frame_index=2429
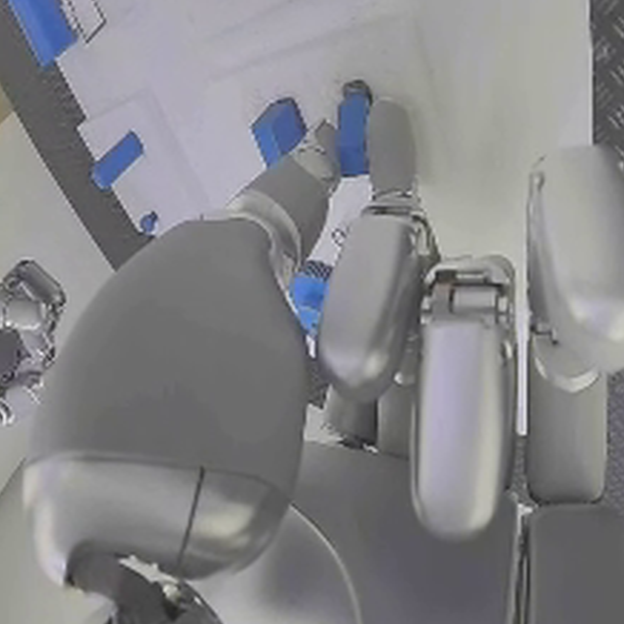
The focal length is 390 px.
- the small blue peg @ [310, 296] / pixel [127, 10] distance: 169 mm
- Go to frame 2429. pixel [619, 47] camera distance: 80 mm
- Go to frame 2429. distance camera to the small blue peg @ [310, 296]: 230 mm
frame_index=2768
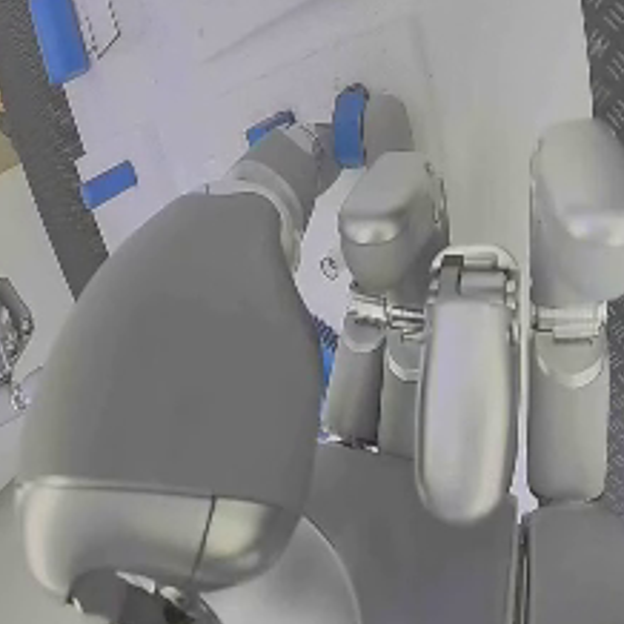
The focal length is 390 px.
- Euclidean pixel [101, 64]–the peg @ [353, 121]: 225 mm
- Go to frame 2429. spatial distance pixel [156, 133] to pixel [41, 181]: 1365 mm
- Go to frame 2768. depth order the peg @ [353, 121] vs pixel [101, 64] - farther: Pixel [101, 64]
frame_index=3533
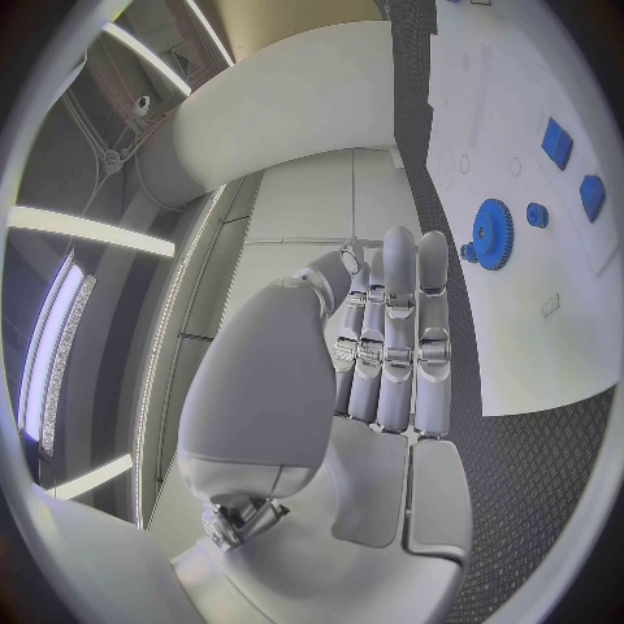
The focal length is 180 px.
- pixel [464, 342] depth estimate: 203 mm
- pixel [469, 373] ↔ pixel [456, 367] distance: 44 mm
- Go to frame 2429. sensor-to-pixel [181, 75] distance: 185 mm
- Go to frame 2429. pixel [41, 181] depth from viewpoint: 1210 mm
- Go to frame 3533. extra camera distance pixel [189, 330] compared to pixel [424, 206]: 1512 mm
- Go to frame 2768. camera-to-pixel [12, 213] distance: 1182 mm
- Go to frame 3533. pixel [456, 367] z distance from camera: 224 mm
